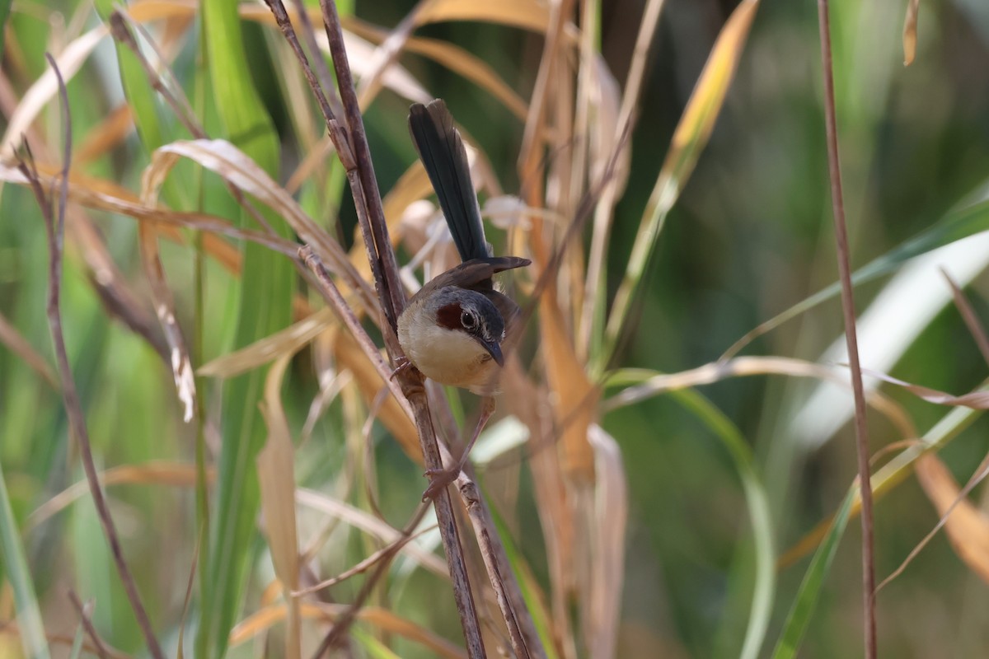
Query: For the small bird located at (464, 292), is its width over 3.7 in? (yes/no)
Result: No.
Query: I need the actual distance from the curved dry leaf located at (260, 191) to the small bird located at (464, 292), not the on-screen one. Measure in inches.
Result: They're about 3.2 in apart.
